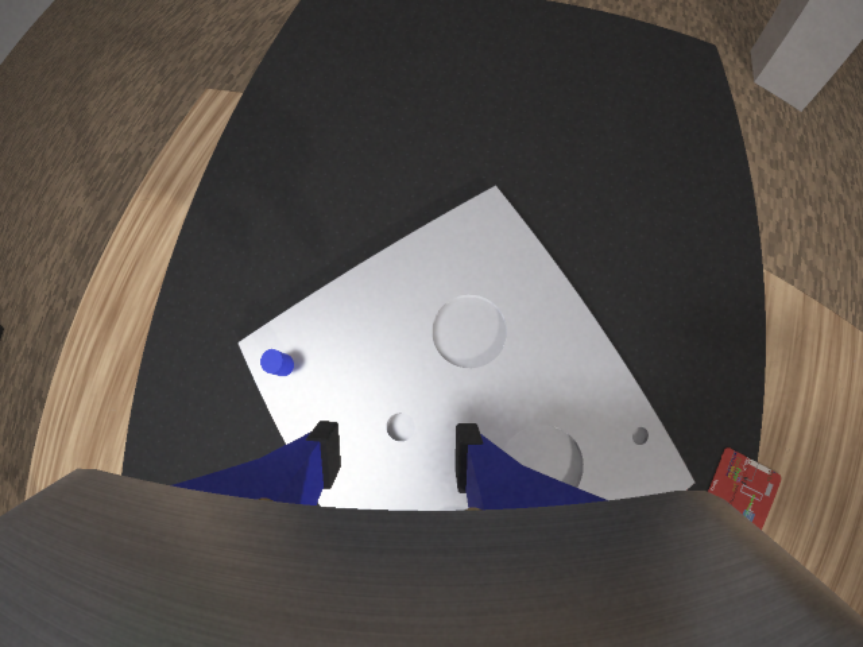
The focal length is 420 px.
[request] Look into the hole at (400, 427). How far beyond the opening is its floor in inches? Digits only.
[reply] 0.3
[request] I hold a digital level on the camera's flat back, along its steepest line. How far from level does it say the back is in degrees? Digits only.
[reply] 14
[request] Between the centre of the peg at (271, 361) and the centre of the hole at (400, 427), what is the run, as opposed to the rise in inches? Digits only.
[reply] 2.8
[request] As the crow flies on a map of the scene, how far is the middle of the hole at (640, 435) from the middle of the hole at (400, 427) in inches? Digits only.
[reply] 4.8
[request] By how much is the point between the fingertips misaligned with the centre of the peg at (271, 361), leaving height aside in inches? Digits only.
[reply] 3.2
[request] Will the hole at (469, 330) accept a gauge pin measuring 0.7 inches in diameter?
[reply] Yes.
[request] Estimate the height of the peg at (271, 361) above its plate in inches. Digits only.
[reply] 0.6
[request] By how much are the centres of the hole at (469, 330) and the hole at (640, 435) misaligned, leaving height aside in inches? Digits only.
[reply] 4.1
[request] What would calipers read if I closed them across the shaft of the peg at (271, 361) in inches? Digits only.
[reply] 0.5
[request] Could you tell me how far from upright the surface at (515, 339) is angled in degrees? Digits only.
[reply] 90
